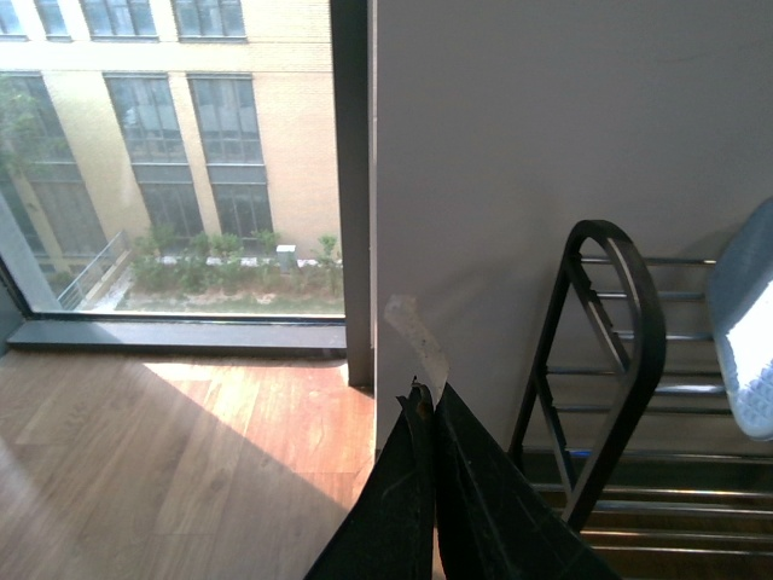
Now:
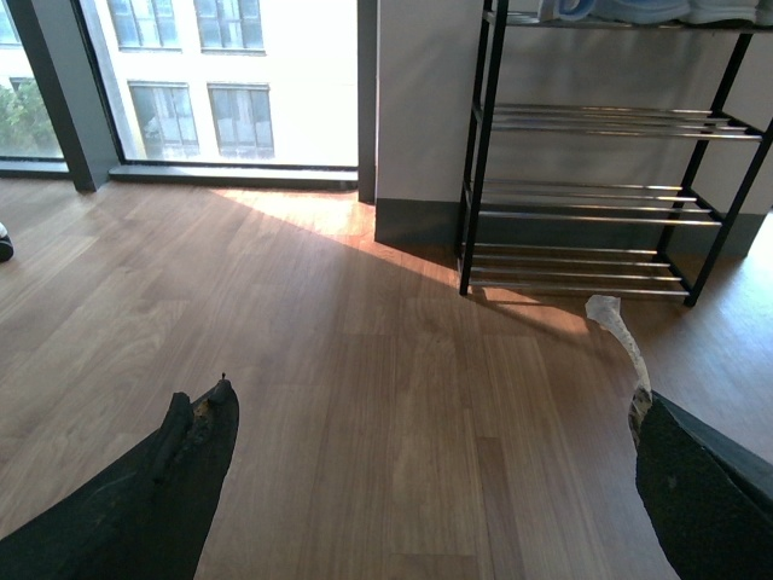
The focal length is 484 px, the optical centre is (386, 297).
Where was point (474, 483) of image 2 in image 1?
hidden
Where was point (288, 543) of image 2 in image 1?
out of view
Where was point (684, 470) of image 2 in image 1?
on the gripper
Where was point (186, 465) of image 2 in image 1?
on the gripper
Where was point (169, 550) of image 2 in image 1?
on the gripper
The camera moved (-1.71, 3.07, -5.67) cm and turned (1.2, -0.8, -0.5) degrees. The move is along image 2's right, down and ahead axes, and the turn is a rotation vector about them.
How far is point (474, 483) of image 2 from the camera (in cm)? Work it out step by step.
Match in image 1: hidden, so can't triangulate
Estimated depth ≈ 65.9 cm
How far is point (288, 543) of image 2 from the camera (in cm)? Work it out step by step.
Match in image 1: out of view, so can't triangulate
Estimated depth ≈ 59.1 cm
